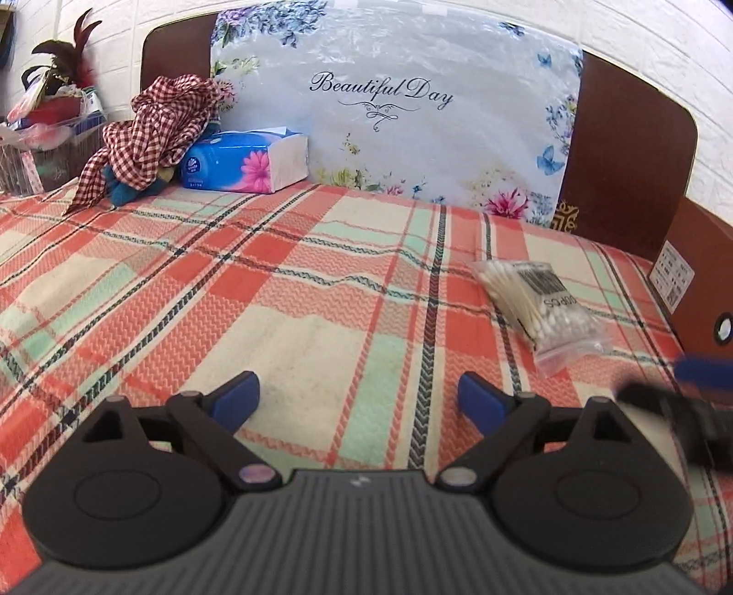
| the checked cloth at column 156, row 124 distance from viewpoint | 290 mm |
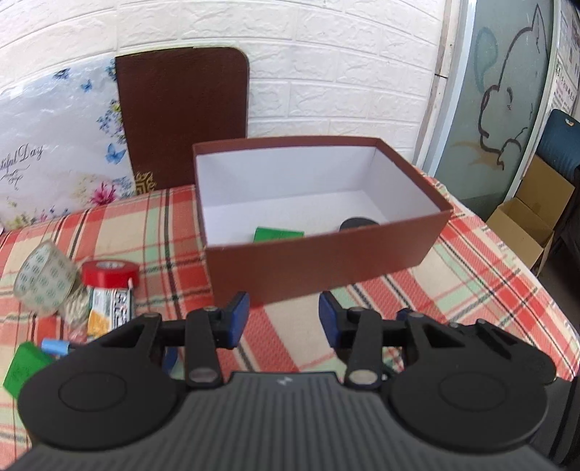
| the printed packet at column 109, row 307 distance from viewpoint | 221 mm |
